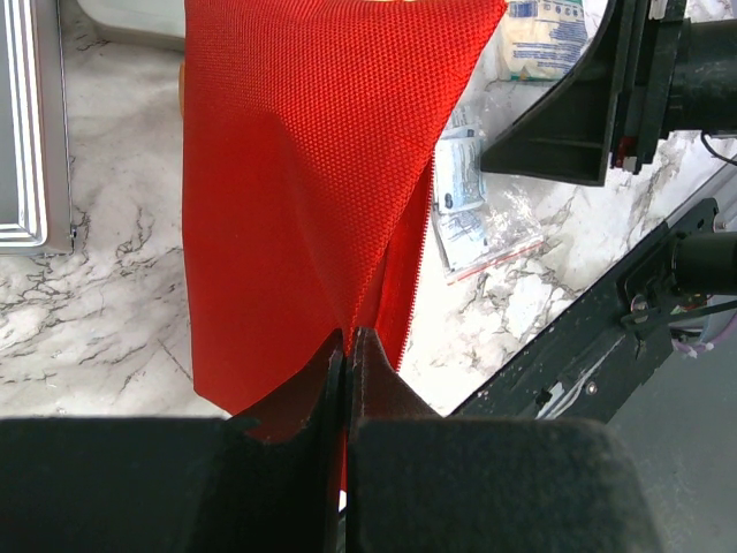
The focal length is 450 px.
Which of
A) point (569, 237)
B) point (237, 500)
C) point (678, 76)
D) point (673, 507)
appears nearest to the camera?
point (237, 500)

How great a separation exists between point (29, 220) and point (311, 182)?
6.8 cm

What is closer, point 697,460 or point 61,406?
point 61,406

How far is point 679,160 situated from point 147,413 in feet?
1.800

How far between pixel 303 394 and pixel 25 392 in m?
0.188

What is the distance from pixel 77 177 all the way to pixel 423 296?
0.211m

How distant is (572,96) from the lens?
0.262 meters

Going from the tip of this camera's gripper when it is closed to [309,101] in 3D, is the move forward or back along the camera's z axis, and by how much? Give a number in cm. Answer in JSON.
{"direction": "back", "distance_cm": 3.7}

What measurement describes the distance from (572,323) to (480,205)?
0.146 meters

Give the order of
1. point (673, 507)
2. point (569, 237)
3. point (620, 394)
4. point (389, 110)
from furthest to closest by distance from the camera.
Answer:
point (673, 507) → point (620, 394) → point (569, 237) → point (389, 110)

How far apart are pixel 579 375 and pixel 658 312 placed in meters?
0.126

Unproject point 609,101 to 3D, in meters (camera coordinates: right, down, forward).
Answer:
(0.132, -0.100, 0.249)

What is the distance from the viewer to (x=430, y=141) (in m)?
0.103

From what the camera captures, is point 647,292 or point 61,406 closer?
point 61,406

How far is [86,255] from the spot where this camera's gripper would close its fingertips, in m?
0.149

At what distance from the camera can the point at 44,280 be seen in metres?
0.206

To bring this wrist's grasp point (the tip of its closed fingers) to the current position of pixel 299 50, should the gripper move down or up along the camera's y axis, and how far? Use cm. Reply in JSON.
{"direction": "up", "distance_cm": 7.8}

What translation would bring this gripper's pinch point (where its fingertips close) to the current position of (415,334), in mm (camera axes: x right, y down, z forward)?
(36, 17, 163)

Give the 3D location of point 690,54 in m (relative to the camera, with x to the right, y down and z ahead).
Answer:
(0.167, -0.120, 0.235)

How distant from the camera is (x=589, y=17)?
39.5 centimetres

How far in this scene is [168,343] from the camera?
0.767 ft

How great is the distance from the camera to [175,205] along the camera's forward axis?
233 millimetres

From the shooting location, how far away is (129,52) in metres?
0.221

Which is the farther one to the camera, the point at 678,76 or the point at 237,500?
the point at 678,76

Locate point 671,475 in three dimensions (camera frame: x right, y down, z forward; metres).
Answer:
(0.327, 0.210, 0.488)

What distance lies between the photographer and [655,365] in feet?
1.518

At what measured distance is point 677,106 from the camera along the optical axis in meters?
0.245
